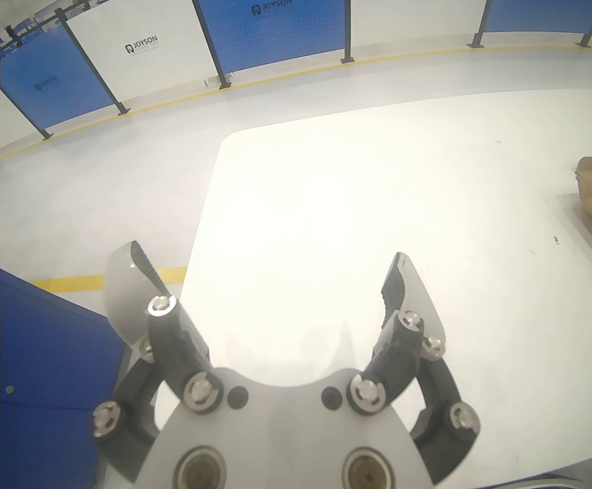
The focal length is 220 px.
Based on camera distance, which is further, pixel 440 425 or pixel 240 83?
pixel 240 83

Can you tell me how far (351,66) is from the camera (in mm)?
2394

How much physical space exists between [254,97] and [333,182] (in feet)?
8.230

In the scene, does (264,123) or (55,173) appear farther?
(55,173)

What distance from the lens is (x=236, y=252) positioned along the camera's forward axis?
320 mm

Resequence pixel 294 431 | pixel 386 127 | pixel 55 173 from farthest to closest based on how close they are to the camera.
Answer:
pixel 55 173
pixel 386 127
pixel 294 431

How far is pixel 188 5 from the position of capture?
79.99 inches

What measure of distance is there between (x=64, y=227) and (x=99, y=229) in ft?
1.318

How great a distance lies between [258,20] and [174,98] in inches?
54.82

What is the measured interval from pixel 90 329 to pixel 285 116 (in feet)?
6.717

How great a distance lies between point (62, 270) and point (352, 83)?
2.902 meters

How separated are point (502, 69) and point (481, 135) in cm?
277.1

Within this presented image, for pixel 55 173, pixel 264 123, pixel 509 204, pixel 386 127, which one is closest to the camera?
pixel 509 204

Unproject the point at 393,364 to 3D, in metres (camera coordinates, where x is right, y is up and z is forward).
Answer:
(0.032, -0.037, 0.066)

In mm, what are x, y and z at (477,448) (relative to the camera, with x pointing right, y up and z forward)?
(153, -166, 159)

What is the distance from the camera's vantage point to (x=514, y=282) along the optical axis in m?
0.228

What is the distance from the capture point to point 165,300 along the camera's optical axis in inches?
3.05

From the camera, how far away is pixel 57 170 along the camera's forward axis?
7.454ft

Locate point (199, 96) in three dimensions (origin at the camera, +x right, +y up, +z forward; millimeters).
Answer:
(-1095, 1814, 2651)

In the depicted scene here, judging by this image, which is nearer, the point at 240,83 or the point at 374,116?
the point at 374,116

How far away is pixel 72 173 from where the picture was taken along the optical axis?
6.960 ft

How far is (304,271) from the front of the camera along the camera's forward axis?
0.927 ft

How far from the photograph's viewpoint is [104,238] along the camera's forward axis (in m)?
1.475
